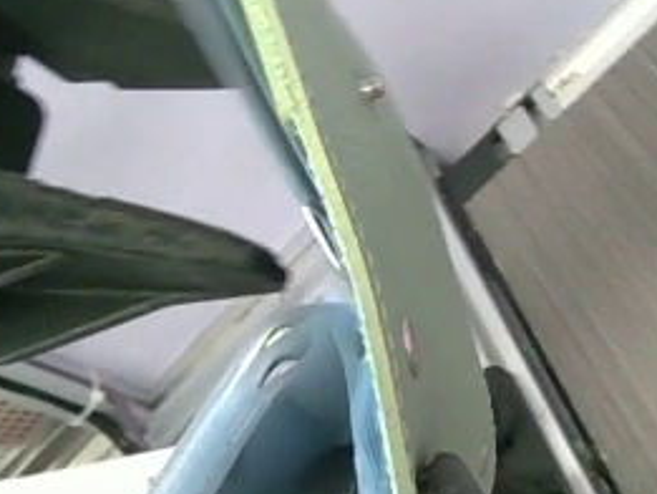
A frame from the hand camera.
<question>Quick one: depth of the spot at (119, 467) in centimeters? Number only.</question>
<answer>46.0</answer>
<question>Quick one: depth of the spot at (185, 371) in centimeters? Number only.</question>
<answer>81.4</answer>
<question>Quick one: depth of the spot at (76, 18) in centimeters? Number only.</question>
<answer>20.6</answer>
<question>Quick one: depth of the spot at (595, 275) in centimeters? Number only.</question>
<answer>57.1</answer>
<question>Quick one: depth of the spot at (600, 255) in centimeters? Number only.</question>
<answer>57.4</answer>
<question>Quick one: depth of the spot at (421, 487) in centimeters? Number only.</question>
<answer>11.7</answer>
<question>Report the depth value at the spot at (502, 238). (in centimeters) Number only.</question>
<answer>63.4</answer>
